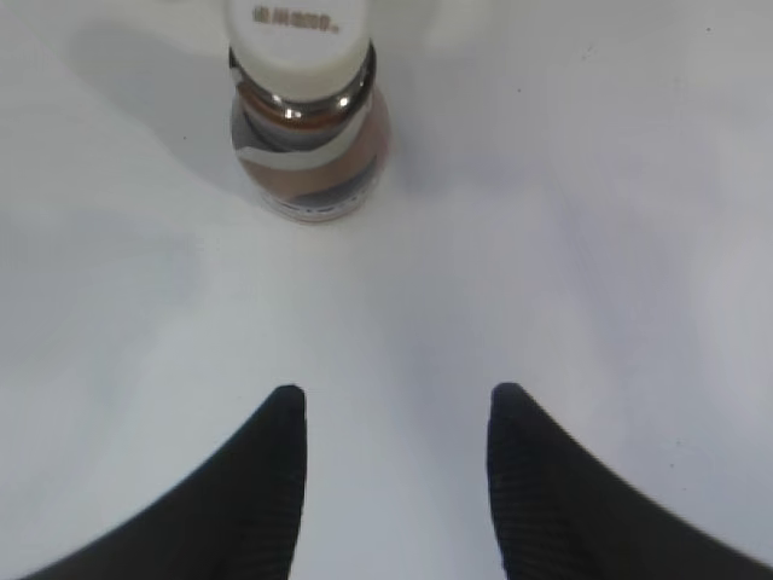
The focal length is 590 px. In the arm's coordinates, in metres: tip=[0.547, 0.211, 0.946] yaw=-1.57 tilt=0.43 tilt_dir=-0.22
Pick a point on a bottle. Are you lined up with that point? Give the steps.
Bottle: pixel (309, 117)
Going straight down, the gripper lands at: (357, 350)
Gap right in the picture ~ -0.020 m
Gap up in the picture ~ 0.074 m
Picture right, in the arm's axes = (cos(yaw), sin(yaw)) = (cos(-1.57), sin(-1.57)) = (0.001, -1.000)
Picture up, in the arm's axes = (-sin(yaw), cos(yaw)) = (1.000, 0.001)
Move = gap right * picture right + gap up * picture up = -0.020 * (0.001, -1.000) + 0.074 * (1.000, 0.001) = (0.074, 0.020) m
Goal = tip + move = (0.547, 0.211) + (0.074, 0.020) = (0.621, 0.231) m
Length of the move = sqrt(0.074**2 + 0.020**2) = 0.077 m
Lined up (within 0.02 m)? 0.077 >= 0.02, so no
